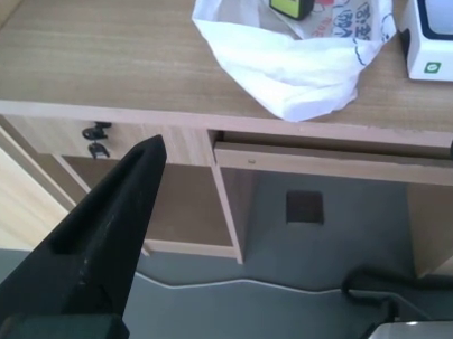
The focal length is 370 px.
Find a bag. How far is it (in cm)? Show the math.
Location: (296, 63)
Edge pixels: (204, 37), (390, 37)
Apparent size = 390 - 204 = 186 px
Physical size ~ 22.0 cm
Distance from the camera = focal length * physical size / apparent size = 370 * 22.0 / 186 = 43.8 cm
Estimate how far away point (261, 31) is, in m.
0.404
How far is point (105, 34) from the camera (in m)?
0.535
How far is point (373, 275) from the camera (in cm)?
106.4
